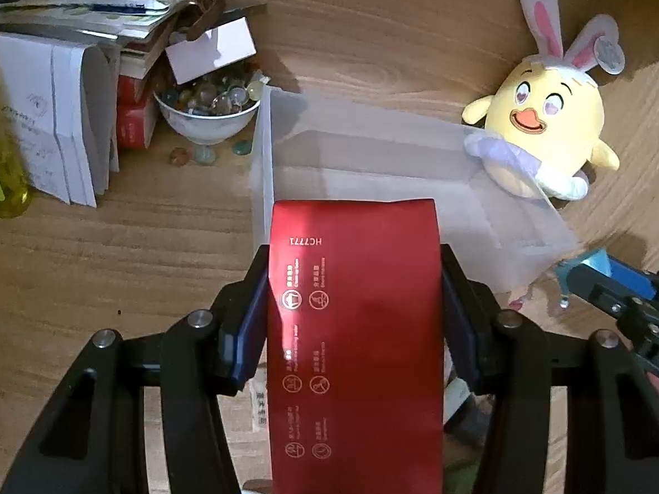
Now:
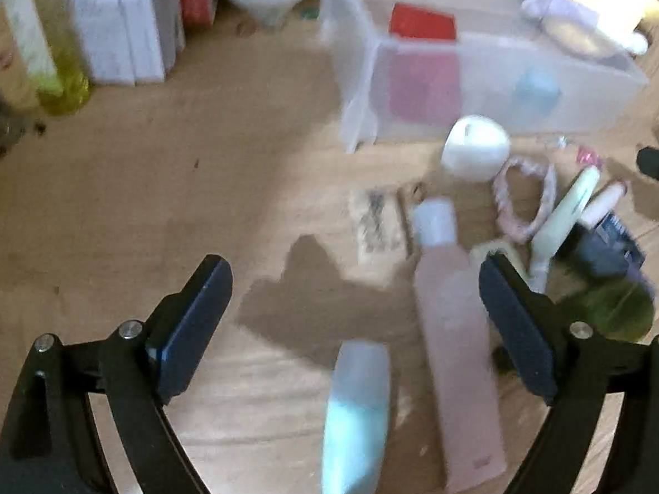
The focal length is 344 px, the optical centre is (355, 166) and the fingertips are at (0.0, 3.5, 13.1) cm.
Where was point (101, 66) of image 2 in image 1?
[39, 178]
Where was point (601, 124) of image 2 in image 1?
[523, 277]
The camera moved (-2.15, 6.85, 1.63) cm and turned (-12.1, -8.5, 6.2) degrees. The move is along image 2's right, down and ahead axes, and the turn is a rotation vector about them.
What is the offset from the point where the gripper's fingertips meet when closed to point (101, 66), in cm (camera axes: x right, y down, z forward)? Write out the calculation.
Same point in image 1: (39, 178)
Lens distortion: too large to triangulate
Depth ≈ 20.3 cm
Right of the camera ≈ -19.7 cm
Down from the camera ≈ -7.8 cm
From the fingertips = (right, down, depth) - fingertips = (-19.7, -7.8, 20.3) - (0.0, 3.5, 13.1) = (-19.7, -11.3, 7.2) cm
Would closing now pinch that exact spot? no
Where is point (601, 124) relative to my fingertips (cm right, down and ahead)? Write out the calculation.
Same point in image 1: (523, 277)
Lens distortion: too large to triangulate
Depth ≈ 25.3 cm
Right of the camera ≈ 22.5 cm
Down from the camera ≈ -3.9 cm
From the fingertips = (right, down, depth) - fingertips = (22.5, -3.9, 25.3) - (0.0, 3.5, 13.1) = (22.5, -7.4, 12.2) cm
Would closing now pinch that exact spot? no
